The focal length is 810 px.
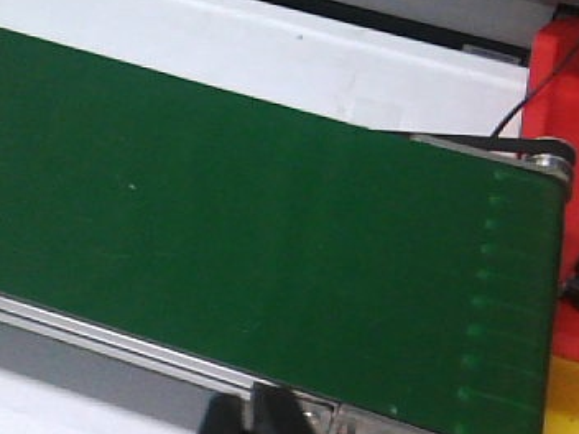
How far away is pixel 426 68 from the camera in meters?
0.541

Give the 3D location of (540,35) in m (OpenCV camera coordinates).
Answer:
(0.157, -0.114, 0.523)

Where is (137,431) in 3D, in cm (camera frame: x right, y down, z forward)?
(-7.0, 9.8, 36.7)

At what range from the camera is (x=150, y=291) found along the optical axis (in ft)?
1.087

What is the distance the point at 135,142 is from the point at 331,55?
0.661ft

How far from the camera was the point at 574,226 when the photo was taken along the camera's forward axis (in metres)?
0.464

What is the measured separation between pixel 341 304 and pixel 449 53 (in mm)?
272

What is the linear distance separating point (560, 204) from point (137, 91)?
209 millimetres

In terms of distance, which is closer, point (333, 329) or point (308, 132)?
point (333, 329)

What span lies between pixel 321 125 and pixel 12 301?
16.8 centimetres

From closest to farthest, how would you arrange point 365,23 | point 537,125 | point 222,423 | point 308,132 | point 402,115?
point 222,423 → point 308,132 → point 537,125 → point 402,115 → point 365,23

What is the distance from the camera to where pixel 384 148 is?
394 mm

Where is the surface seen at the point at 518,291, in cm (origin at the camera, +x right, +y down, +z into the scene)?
(9.7, 3.2, 35.1)

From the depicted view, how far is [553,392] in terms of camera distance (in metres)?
0.388

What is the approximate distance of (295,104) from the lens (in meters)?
0.510

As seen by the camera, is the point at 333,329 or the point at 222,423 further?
the point at 333,329

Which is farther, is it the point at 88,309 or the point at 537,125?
the point at 537,125

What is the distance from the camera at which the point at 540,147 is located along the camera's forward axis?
406 mm

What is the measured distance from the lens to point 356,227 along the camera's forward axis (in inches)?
14.30

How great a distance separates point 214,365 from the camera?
0.316 m

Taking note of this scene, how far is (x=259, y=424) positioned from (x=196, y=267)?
9.64 inches

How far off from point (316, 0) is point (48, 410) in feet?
1.102

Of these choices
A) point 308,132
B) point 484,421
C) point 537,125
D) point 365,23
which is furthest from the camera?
point 365,23
